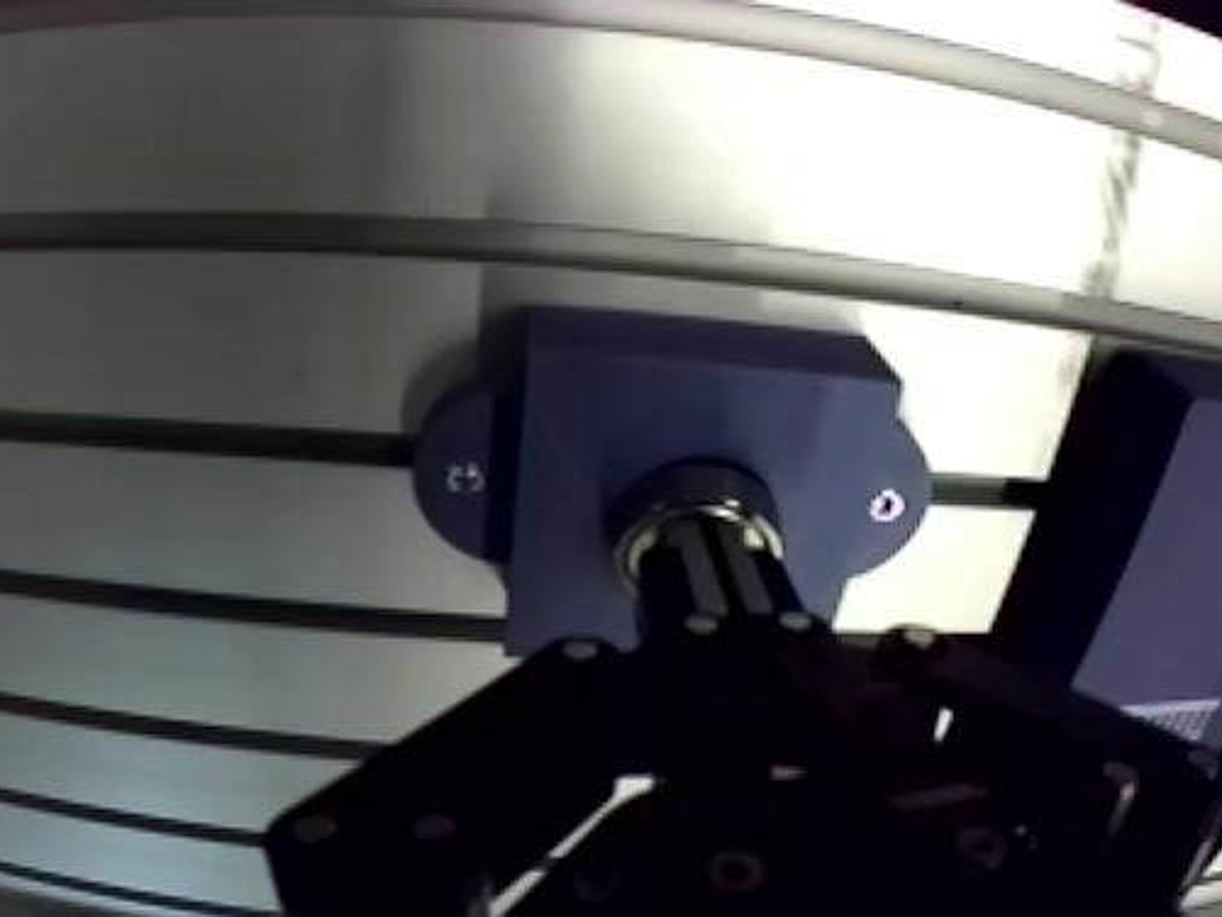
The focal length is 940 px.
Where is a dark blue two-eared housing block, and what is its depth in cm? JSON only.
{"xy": [584, 440], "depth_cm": 18.3}
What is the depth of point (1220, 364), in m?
0.192
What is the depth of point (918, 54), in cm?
16.9
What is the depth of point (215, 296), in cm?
19.1
